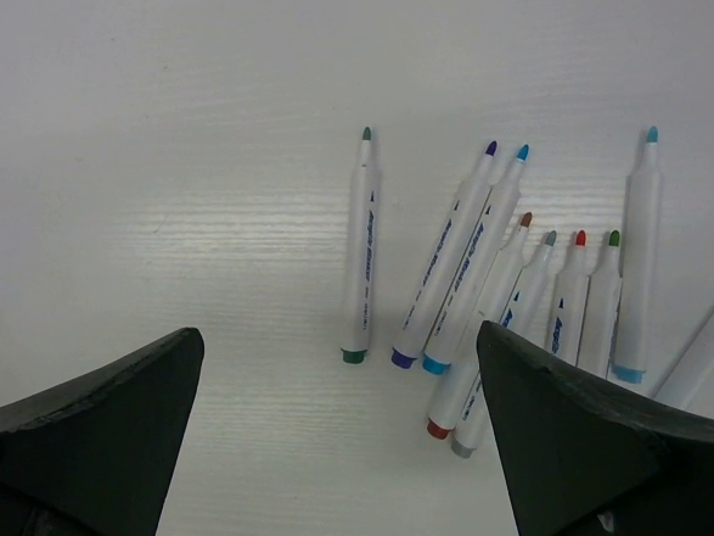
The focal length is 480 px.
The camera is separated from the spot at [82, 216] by 0.254 m.
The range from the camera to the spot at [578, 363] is 0.215 m.
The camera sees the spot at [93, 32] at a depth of 0.250 m.
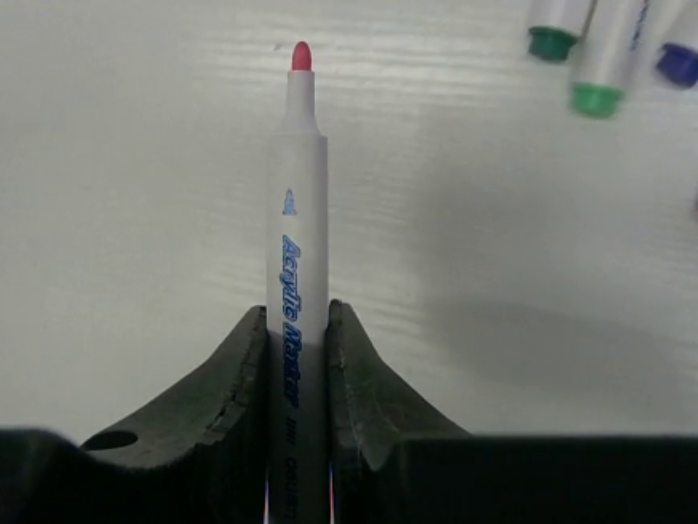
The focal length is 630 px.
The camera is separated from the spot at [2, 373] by 0.262 m.
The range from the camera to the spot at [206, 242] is 0.215 m.
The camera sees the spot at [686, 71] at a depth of 0.152 m.
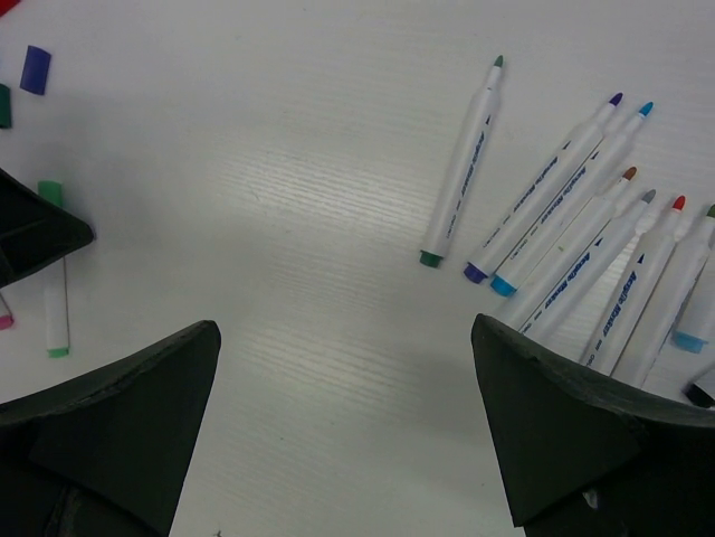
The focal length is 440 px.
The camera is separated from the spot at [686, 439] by 0.052 m.
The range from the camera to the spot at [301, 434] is 0.258 m.
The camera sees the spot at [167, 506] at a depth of 0.111 m.
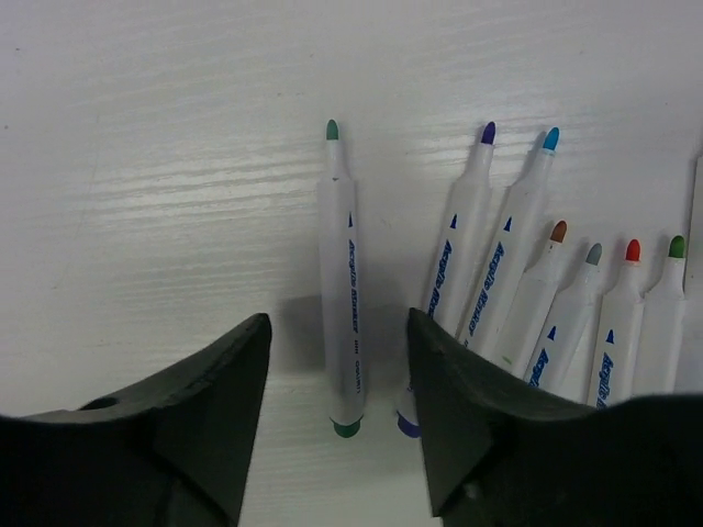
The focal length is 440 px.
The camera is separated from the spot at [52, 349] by 0.166 m.
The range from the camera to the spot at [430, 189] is 0.148 m.
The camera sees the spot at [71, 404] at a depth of 0.170 m.
